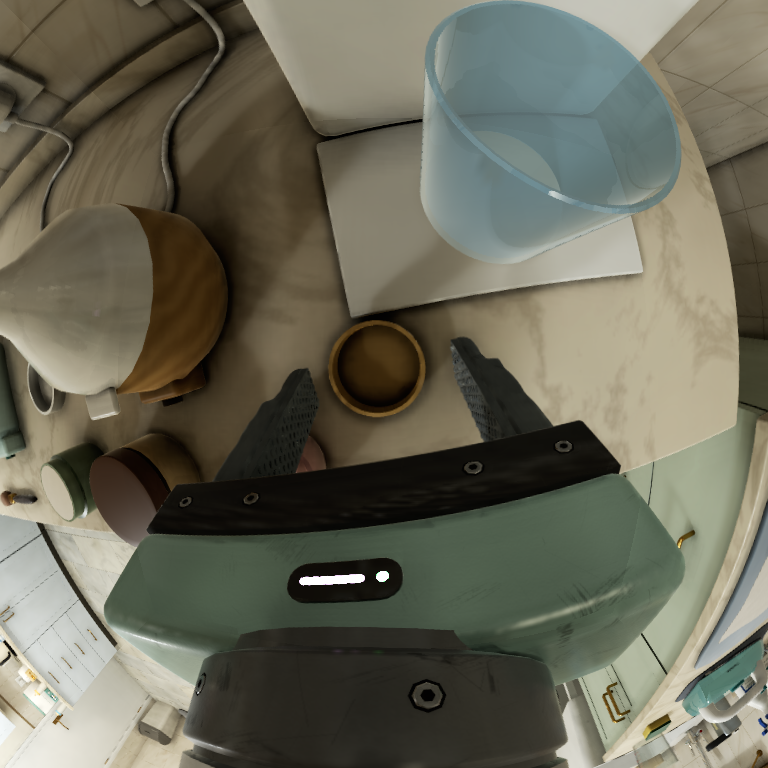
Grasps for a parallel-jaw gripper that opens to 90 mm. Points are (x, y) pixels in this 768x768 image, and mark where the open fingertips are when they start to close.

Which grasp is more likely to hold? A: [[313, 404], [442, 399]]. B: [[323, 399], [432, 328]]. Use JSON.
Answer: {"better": "B", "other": "slips"}

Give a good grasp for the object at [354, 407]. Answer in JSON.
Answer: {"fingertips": [[325, 333], [431, 400]]}

